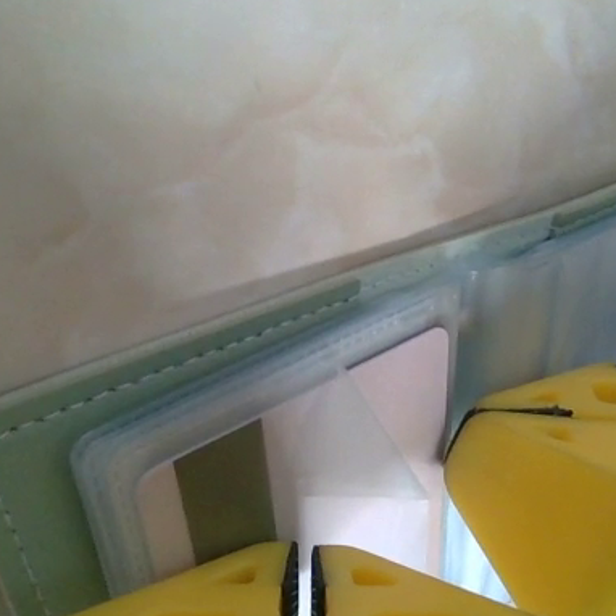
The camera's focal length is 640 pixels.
end effector lateral offset to the card holder at [13, 474]:
Left by 35 millimeters
